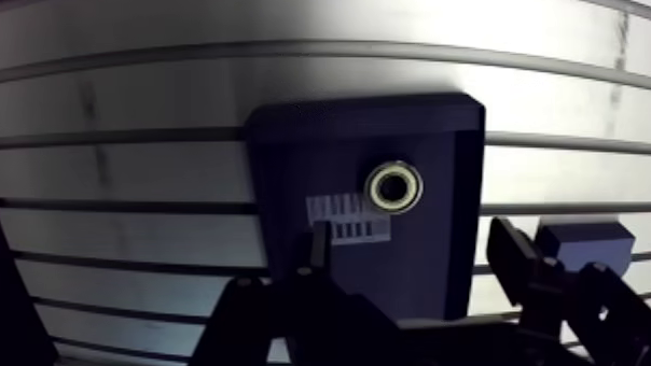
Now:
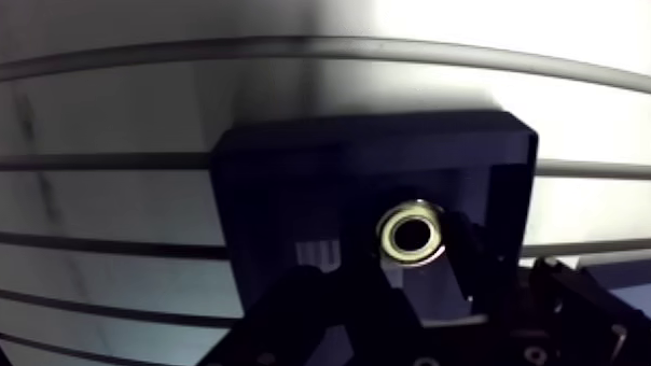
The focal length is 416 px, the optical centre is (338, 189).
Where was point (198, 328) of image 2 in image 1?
[223, 278]
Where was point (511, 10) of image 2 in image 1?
[466, 17]
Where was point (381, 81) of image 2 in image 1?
[369, 72]
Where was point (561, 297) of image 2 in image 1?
on the gripper
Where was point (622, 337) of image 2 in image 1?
on the gripper
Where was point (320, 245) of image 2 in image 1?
[325, 199]
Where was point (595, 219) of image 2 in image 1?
[550, 183]
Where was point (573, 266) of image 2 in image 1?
[534, 224]
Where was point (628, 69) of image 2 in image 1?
[568, 59]
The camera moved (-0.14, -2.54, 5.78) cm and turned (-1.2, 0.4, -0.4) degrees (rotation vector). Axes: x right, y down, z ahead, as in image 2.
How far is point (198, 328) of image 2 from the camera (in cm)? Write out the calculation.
In image 1: (223, 278)
Lens distortion: too large to triangulate
Depth by eye ≈ 22.5 cm
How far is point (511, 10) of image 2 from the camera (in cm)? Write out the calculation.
In image 1: (466, 17)
Lens distortion: too large to triangulate
Depth by eye ≈ 15.1 cm
